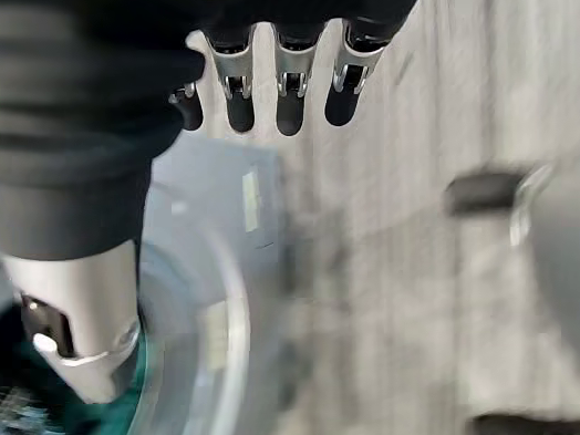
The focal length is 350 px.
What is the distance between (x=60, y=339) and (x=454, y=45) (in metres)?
0.626

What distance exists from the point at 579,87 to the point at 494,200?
180mm

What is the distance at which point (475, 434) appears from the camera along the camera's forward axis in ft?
1.913

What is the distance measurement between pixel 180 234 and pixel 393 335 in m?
0.423

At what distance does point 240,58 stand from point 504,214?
0.523 metres

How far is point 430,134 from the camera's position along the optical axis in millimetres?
566

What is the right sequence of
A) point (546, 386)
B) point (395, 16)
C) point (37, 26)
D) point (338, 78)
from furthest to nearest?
point (546, 386)
point (338, 78)
point (395, 16)
point (37, 26)

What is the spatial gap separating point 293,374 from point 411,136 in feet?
1.514

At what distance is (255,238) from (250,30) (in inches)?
14.95

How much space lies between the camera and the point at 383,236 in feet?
1.968

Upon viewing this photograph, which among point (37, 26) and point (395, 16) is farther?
point (395, 16)

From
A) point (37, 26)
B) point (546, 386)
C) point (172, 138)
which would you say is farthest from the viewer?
point (546, 386)

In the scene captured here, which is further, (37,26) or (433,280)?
(433,280)

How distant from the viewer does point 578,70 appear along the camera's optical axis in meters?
0.504

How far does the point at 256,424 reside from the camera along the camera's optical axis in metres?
0.507

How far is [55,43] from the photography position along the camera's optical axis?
0.041 m

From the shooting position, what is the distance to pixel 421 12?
21.88 inches

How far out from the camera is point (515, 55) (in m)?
0.524

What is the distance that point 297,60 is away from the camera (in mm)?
146

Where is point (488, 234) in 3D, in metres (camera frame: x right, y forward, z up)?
(0.295, 0.552, -0.025)

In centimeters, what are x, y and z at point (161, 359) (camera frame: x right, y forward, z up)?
(-14.8, 38.8, -16.3)

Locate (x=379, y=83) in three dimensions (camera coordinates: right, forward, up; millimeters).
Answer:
(141, 582, 215)
